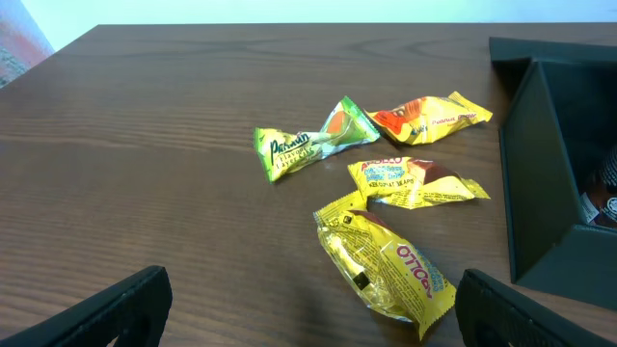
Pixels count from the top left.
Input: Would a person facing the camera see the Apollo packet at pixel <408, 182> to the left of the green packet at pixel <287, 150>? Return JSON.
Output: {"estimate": "yes"}
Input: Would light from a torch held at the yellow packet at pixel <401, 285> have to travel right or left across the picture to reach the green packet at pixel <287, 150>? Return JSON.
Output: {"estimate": "left"}
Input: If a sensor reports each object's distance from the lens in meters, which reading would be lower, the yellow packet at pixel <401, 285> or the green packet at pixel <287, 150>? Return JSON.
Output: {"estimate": "the yellow packet"}
